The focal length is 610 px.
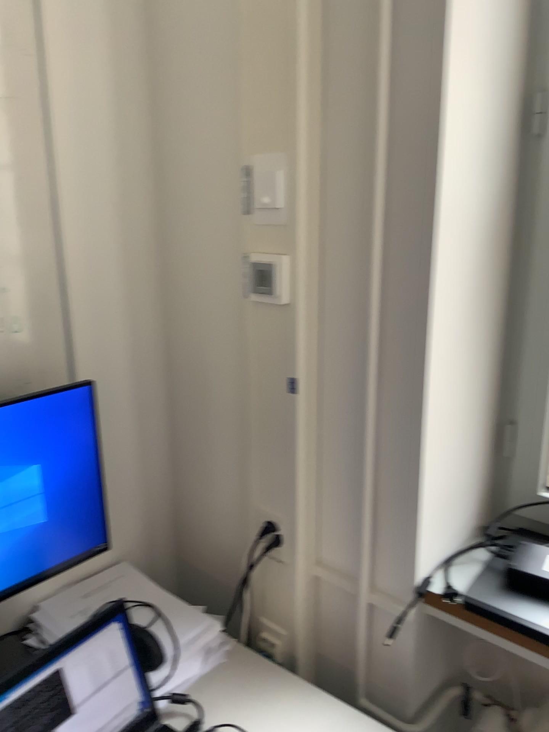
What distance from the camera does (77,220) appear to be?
118 cm

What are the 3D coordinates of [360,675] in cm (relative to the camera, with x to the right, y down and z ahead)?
(17, 63, 120)

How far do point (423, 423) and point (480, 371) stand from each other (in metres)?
0.21

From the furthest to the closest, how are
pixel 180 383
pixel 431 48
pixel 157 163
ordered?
pixel 180 383 > pixel 157 163 > pixel 431 48

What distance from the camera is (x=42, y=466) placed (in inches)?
40.1

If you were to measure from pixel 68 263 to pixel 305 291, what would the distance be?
1.56 ft

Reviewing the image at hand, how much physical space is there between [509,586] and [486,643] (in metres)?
0.29

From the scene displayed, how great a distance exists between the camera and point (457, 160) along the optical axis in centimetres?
93

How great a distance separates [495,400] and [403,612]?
1.44 ft

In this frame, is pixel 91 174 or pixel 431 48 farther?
pixel 91 174

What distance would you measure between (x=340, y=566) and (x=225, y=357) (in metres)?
0.48

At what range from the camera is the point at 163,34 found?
1.23m

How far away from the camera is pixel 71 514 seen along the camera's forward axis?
107cm

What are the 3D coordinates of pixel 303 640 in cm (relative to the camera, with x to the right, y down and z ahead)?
(6, 57, 122)

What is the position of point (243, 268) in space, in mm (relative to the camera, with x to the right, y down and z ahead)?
(-60, -175, 1194)

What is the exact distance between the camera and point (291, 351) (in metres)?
1.08

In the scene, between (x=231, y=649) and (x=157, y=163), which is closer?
(x=231, y=649)

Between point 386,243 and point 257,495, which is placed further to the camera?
point 257,495

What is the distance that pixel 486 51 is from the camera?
949 mm

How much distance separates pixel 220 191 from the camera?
1206mm

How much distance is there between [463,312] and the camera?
1.04 metres

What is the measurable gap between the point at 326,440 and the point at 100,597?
0.59 meters

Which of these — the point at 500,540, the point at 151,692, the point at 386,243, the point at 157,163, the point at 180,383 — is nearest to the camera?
the point at 386,243
